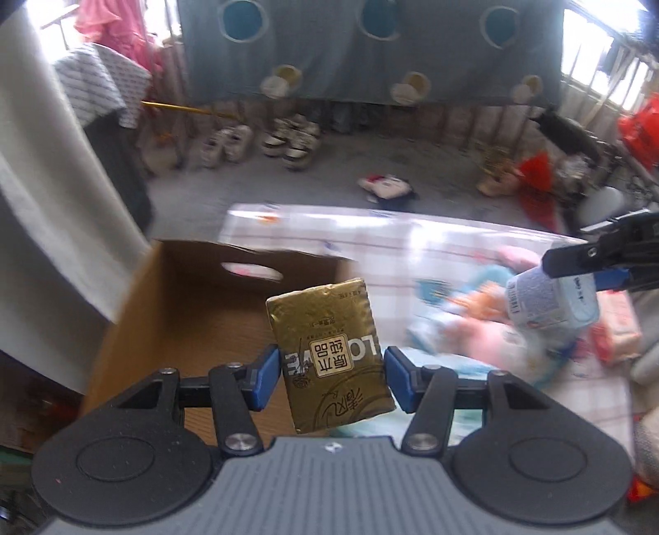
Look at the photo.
In this image, is the cardboard box at (198, 305) over 36 inches away from the camera?
[A] Yes
[B] No

B

In this image, is the spot at pixel (153, 422) over 4 inches away from the camera?
[A] No
[B] Yes

A

In this image, is the gold tissue pack at (330, 354) over 3.6 inches away from the camera?
[A] No
[B] Yes

B

In this image, is the spot at pixel (186, 224) over 20 inches away from the camera?
[A] No
[B] Yes

B

In this image, is the spot at pixel (354, 409) over 3 inches away from the camera?
[A] Yes
[B] No

A

In this image, is the spot at pixel (218, 136) over 32 inches away from the camera?
[A] No
[B] Yes

B

